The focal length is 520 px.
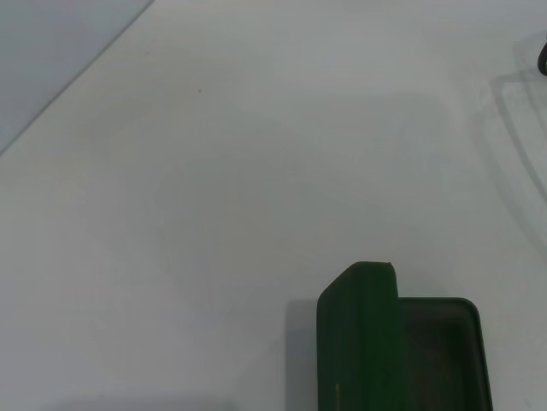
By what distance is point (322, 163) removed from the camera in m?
0.317

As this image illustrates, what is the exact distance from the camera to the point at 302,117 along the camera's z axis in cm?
33.2

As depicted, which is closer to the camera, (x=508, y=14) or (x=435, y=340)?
(x=435, y=340)

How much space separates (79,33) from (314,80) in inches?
6.20

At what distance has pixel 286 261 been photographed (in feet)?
0.963

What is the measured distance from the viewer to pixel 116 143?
0.335m

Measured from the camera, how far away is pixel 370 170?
31.3cm

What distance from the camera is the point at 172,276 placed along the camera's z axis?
0.969 feet

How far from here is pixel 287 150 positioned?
32.3 centimetres

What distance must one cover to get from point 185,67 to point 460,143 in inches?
7.28

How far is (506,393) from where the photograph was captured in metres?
0.258

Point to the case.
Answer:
(402, 350)

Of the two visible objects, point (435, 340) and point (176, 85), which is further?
point (176, 85)

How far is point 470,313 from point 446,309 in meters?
0.012

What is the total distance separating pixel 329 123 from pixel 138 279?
0.491ft

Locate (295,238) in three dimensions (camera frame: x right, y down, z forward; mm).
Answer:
(16, 18, 299)

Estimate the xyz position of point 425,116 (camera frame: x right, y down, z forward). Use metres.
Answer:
(0.098, -0.057, 0.325)
